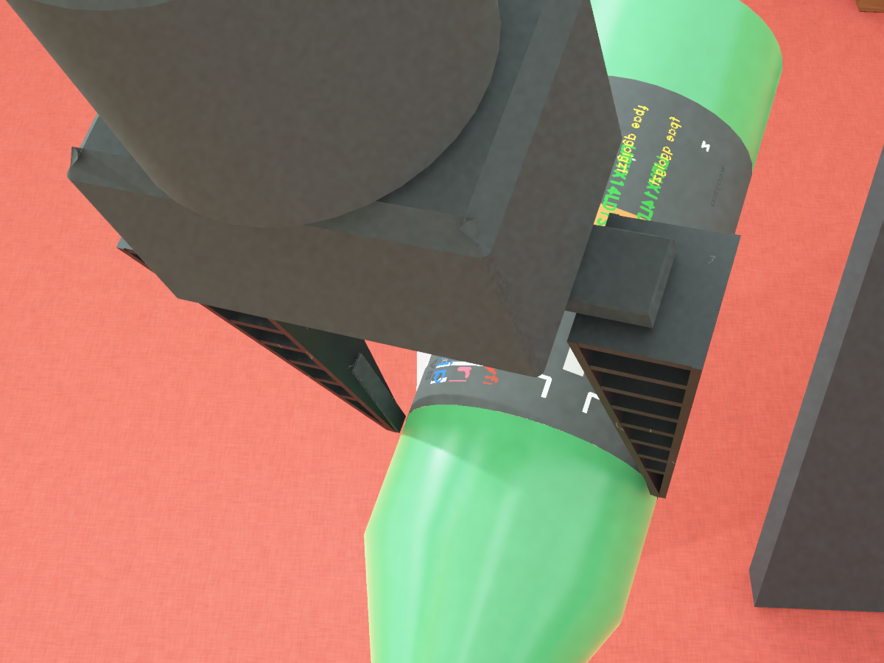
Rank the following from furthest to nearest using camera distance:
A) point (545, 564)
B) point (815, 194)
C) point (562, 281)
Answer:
point (815, 194)
point (545, 564)
point (562, 281)

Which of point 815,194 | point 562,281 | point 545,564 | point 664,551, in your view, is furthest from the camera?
point 815,194

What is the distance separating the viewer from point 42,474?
150.9cm

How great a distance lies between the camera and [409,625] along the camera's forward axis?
35.3 cm

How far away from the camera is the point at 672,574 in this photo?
143.2 cm

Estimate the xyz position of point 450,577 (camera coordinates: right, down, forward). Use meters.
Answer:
(0.002, 0.063, 0.348)

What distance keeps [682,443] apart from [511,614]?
1.241 meters

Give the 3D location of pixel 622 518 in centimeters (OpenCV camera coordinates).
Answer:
(4.8, 5.0, 36.2)

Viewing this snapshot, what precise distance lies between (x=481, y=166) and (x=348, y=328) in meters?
0.058

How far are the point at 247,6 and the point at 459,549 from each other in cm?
20.7

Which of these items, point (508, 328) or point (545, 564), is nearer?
point (508, 328)

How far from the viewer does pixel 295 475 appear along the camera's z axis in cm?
151.5

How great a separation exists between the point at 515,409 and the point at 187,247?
5.36 inches

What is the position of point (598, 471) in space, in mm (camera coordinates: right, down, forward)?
(41, 37, 358)

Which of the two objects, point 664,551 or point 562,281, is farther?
point 664,551

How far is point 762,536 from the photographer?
1.376 meters

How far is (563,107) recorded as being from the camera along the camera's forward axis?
22.7 centimetres

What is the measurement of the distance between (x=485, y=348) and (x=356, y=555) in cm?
122.5

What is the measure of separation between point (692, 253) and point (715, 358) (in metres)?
1.422

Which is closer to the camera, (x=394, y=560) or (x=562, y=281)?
(x=562, y=281)

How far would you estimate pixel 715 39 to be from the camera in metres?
0.405

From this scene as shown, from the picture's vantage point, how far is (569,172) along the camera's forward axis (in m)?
0.238

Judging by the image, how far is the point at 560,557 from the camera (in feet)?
1.144
